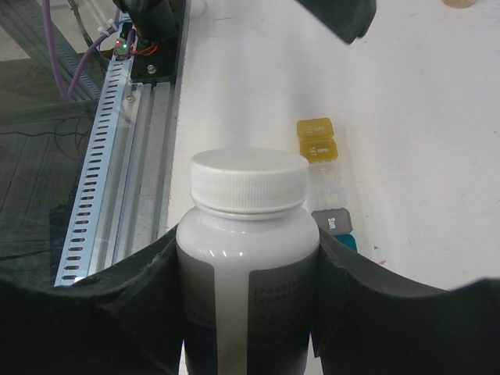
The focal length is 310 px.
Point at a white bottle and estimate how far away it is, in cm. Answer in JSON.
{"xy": [248, 258], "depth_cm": 9.2}
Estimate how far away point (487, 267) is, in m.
0.30
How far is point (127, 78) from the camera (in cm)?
47.2
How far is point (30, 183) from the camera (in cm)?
108.2
